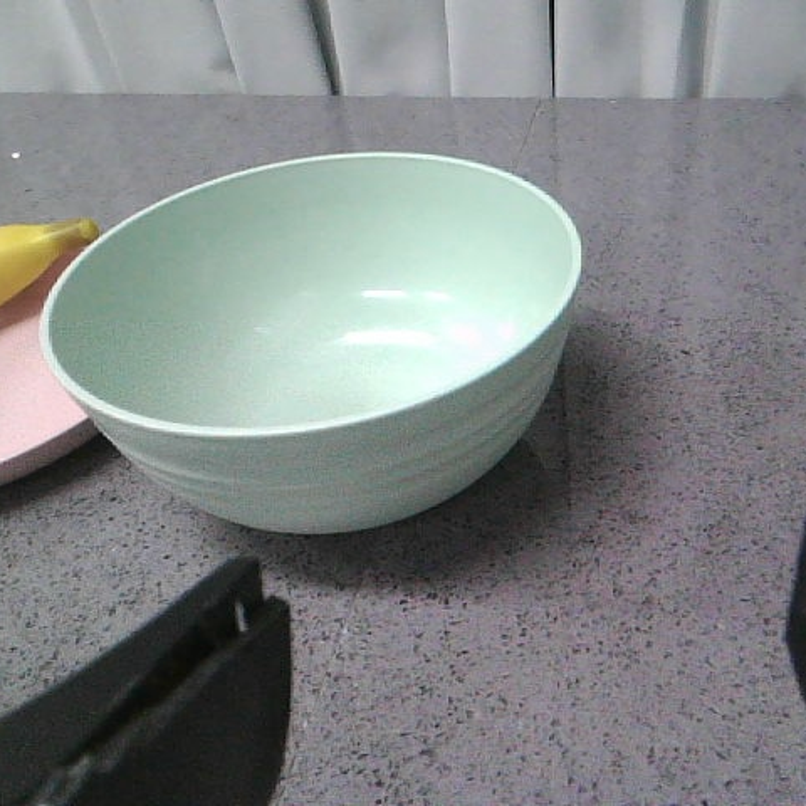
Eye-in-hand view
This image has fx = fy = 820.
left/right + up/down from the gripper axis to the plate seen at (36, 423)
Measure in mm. Go 231 mm left and 85 mm down.
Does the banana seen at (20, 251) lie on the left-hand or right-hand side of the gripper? It's left for the banana seen at (20, 251).
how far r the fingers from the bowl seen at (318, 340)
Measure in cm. 31.0 cm from the fingertips.
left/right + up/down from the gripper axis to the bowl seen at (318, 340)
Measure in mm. It's 102 mm left and 51 mm down.
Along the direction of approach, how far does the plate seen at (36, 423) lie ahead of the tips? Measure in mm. The plate seen at (36, 423): 261 mm.
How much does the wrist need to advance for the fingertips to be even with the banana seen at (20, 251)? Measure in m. Roughly 0.347 m.
